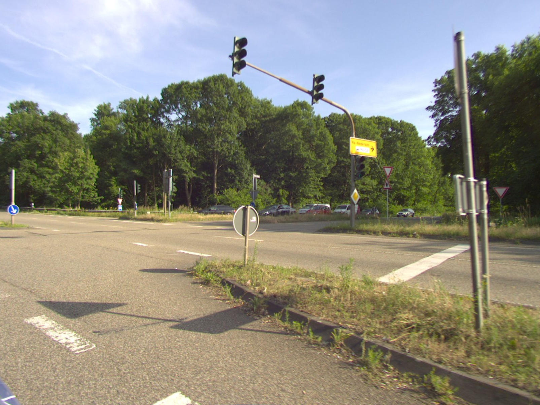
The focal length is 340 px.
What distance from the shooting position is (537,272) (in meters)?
7.04

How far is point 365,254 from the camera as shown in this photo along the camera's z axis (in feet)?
30.8

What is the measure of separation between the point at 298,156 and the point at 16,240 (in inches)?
2331

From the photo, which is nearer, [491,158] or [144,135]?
[491,158]

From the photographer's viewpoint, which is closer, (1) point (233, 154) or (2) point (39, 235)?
(2) point (39, 235)

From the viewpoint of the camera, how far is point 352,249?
1013 centimetres

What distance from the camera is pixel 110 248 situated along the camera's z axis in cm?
1075

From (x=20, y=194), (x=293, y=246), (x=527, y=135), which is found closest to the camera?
(x=293, y=246)

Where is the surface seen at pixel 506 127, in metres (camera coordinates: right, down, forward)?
(16.97, -5.23, 25.40)

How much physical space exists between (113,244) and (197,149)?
47609 mm

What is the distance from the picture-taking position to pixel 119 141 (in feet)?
219

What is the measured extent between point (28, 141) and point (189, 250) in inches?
2869

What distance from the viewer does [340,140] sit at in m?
76.3

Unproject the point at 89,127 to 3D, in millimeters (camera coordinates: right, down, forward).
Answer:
(-39524, -15908, 71272)

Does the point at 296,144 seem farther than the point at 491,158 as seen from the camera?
Yes

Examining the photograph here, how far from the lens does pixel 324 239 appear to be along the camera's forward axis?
42.6 ft

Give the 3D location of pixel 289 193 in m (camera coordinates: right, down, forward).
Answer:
(3.66, -1.60, 64.87)

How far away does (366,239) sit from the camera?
13.1m

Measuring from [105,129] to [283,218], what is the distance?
54698 mm

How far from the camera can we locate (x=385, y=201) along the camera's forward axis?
71068 mm

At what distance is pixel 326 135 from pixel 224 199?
22.1m

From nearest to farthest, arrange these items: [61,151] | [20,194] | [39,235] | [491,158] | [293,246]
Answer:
[293,246], [39,235], [491,158], [61,151], [20,194]

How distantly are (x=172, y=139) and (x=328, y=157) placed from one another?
28.1 metres
